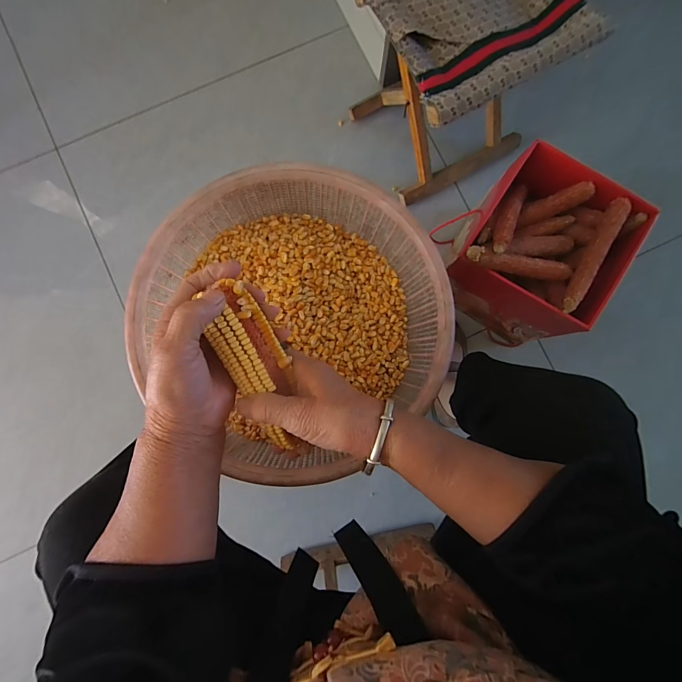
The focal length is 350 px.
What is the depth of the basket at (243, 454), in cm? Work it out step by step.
Edge pixels: (125, 324), (455, 324)
Actual span ~ 41.1 cm
Span in pixels = 455 - 125 = 330 px
Depth = focal length * actual span / span in pixels = 350 * 41.1 / 330 = 43.6 cm
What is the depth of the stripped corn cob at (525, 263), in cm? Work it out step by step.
Edge pixels: (466, 255), (571, 275)
Actual span ~ 16.5 cm
Span in pixels = sqrt((571 - 466)**2 + (275 - 255)**2) = 107 px
Depth = focal length * actual span / span in pixels = 350 * 16.5 / 107 = 54.0 cm
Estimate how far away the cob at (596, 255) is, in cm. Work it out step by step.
Edge pixels: (624, 198), (563, 311)
Actual span ~ 20.1 cm
Span in pixels = sqrt((624 - 563)**2 + (311 - 198)**2) = 128 px
Depth = focal length * actual span / span in pixels = 350 * 20.1 / 128 = 55.0 cm
